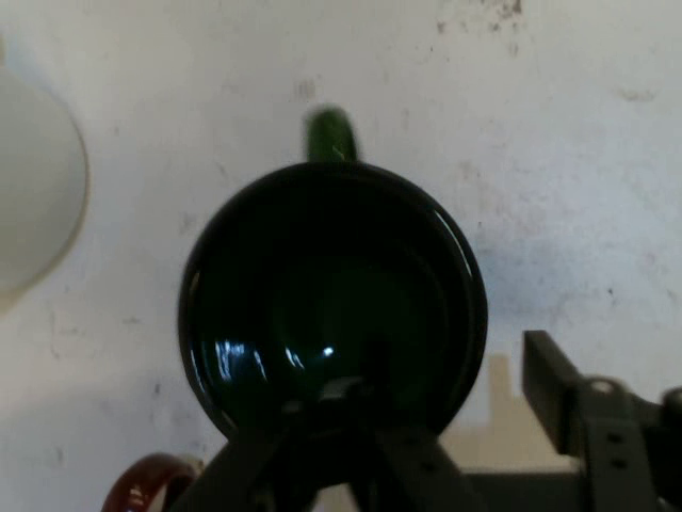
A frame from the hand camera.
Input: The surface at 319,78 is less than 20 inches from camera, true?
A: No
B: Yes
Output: B
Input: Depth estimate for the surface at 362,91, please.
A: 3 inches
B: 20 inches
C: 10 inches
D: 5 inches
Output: C
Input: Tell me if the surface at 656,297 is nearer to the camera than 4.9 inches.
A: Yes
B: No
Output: B
